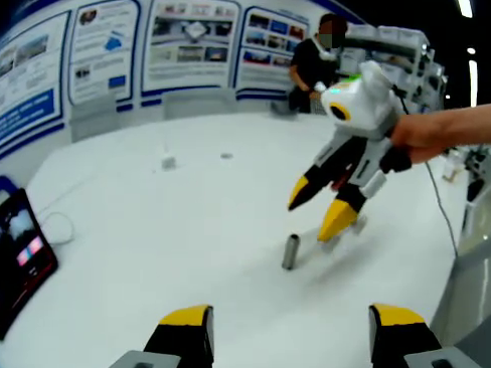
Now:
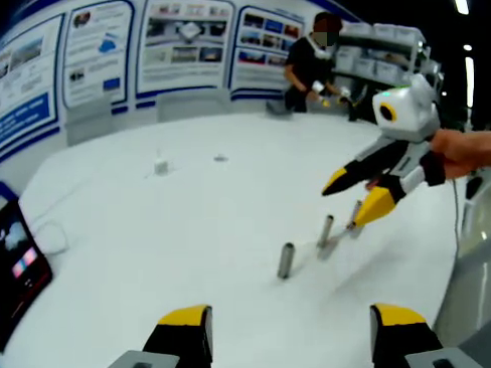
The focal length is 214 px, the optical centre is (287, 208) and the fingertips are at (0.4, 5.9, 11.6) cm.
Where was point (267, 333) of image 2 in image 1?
[269, 324]
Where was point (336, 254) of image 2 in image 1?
[338, 247]
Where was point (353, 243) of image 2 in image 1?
[356, 238]
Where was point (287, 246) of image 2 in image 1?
[292, 237]
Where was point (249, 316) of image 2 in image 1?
[252, 308]
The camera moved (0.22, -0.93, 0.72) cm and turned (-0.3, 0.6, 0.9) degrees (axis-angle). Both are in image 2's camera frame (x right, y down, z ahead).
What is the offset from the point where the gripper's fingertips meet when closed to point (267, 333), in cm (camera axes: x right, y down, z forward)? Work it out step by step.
Same point in image 1: (269, 324)
Lens distortion: too large to triangulate
Depth: about 20.5 cm
Right of the camera: about -2.3 cm
Down from the camera: about 13.7 cm
Offset = (right, down, depth) - fingertips = (-2.3, 13.7, 20.5) - (0.4, 5.9, 11.6) = (-2.7, 7.8, 8.9) cm
Is that point where the fingertips would close? no
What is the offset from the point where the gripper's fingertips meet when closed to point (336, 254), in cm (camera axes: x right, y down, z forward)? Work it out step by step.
Same point in image 1: (338, 247)
Lens distortion: small
Without the rotation = (338, 247) rotated by (0.3, -0.6, -0.9) degrees = (336, 245)
Parallax in y = 245 - 254 = -9 px, too small to triangulate
Depth: about 32.4 cm
Right of the camera: about 7.6 cm
Down from the camera: about 7.3 cm
Offset = (right, down, depth) - fingertips = (7.6, 7.3, 32.4) - (0.4, 5.9, 11.6) = (7.2, 1.4, 20.8) cm
Is that point where the fingertips would close? no
